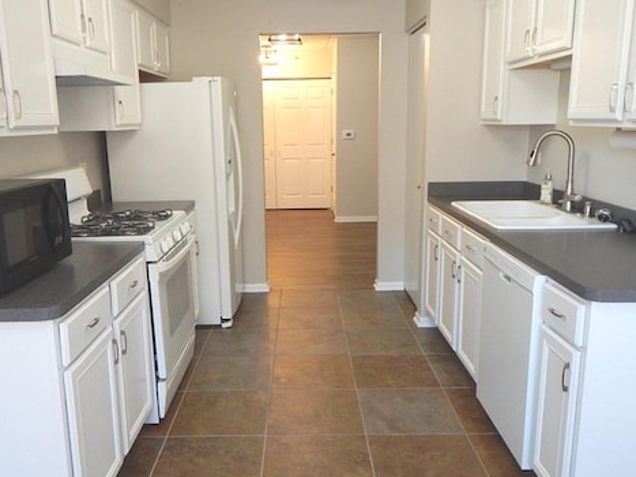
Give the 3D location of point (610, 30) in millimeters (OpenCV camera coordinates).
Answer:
(1123, -799, 2267)

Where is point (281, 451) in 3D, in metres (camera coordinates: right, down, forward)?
(-0.17, 0.95, 2.54)

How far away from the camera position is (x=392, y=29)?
4.60m

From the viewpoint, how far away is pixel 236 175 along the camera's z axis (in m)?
4.20

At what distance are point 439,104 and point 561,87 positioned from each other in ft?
2.55

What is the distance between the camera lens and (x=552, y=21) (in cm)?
278

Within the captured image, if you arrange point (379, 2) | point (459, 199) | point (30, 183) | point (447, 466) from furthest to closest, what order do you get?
point (379, 2)
point (459, 199)
point (447, 466)
point (30, 183)

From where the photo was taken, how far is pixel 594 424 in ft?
6.20

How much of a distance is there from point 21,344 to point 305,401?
166 cm

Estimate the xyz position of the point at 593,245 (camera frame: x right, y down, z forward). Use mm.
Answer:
(1113, 31, 2380)

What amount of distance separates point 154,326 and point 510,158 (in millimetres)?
2628

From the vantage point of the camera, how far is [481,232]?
2.80 meters

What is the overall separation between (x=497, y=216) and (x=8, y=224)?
8.41 feet

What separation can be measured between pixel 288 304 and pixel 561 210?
220 cm

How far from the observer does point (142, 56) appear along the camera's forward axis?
3.69 metres

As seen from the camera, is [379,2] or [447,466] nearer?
[447,466]

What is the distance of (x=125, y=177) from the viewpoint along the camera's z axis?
3769mm

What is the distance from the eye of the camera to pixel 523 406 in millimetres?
2255

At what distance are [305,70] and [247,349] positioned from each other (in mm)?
6246

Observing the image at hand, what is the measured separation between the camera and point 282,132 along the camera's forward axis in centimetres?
917

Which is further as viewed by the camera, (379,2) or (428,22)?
(379,2)

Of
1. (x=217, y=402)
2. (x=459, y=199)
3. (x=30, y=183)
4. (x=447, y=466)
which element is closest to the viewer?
(x=30, y=183)
